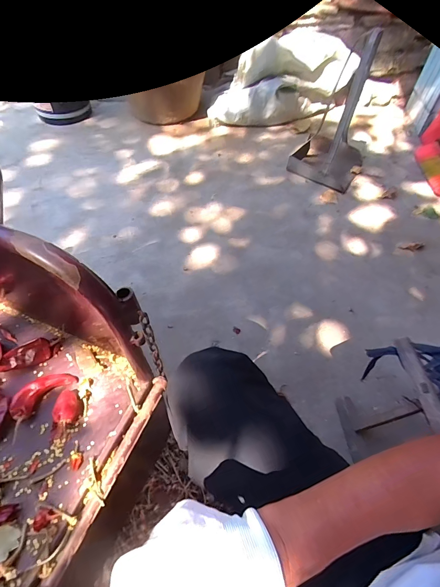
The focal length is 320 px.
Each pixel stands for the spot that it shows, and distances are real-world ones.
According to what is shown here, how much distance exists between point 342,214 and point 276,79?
0.747m

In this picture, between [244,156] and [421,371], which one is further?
[244,156]

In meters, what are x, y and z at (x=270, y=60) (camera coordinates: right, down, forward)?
(0.219, -1.017, 1.401)

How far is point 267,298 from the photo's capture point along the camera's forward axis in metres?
1.015

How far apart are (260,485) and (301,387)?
20.84 inches

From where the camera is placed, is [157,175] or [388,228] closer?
[388,228]

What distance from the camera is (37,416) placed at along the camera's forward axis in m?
0.399

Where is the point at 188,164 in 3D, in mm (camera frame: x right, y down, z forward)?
(-142, -574, 1429)

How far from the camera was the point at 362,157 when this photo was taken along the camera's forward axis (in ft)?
4.719

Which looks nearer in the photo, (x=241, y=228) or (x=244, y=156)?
(x=241, y=228)

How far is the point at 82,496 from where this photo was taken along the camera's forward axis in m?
0.349

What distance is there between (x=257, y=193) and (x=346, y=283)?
0.548 metres

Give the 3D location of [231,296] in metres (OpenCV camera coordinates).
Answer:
(0.036, 0.009, 1.029)

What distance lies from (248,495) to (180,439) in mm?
108

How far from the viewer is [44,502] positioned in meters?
0.345

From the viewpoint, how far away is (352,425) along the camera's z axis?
2.618ft

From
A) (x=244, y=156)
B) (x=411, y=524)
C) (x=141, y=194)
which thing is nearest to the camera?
(x=411, y=524)

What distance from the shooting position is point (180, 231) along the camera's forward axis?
118.4cm

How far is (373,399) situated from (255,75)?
1.446m

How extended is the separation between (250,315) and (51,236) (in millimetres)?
798

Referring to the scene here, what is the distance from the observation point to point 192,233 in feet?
3.857

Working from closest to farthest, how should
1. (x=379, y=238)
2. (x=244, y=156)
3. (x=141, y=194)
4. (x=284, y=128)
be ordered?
(x=379, y=238) < (x=141, y=194) < (x=244, y=156) < (x=284, y=128)

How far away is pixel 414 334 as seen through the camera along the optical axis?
952 mm
